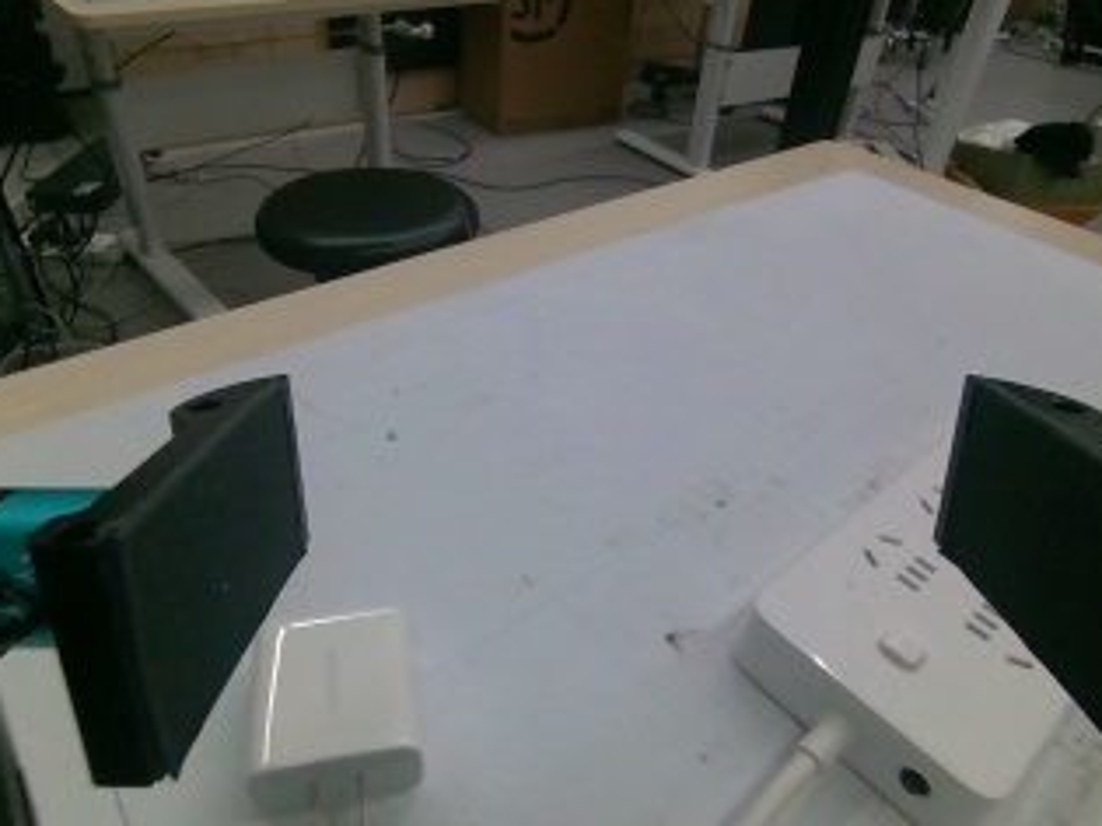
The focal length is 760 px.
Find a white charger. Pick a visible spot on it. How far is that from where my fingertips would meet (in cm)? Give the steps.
Where the fingertips would meet: pixel (618, 456), depth ≈ 11.4 cm
White charger: pixel (334, 757), depth ≈ 20.9 cm
Ahead = object depth − fingertip depth = 20.9 − 11.4 = 9.5 cm
Right of the fingertips ≈ -7.0 cm
Down from the fingertips ≈ 9.0 cm
Total distance = √(ahead² + right² + down²) = √(9.5² + (-7.0)² + 9.0²) = 14.8 cm
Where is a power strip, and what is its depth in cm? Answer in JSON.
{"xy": [876, 642], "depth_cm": 24.2}
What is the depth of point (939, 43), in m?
3.238
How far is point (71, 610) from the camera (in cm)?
6.2
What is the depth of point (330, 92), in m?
1.772
